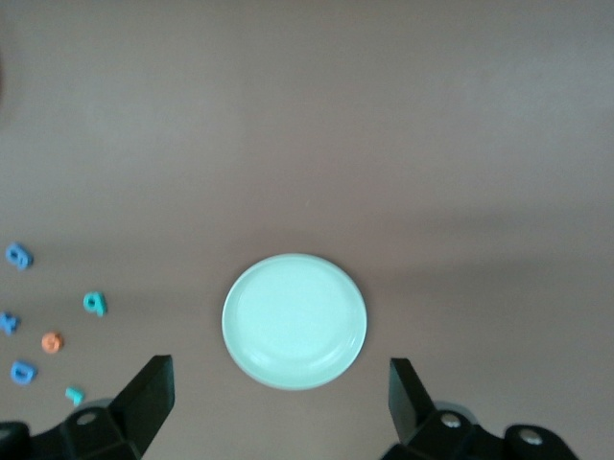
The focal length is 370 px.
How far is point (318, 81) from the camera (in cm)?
46.8
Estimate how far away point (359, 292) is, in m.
0.504
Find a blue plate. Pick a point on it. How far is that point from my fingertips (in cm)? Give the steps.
Where the fingertips would meet: pixel (284, 366), depth ≈ 16.4 cm
Blue plate: pixel (295, 313), depth ≈ 52.9 cm
Ahead = object depth - fingertip depth = 52.9 - 16.4 = 36.5 cm
Right of the fingertips ≈ -1.0 cm
Down from the fingertips ≈ 5.8 cm
Distance = √(ahead² + right² + down²) = √(36.5² + (-1.0)² + 5.8²) = 37.0 cm
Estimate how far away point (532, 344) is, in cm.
53.6
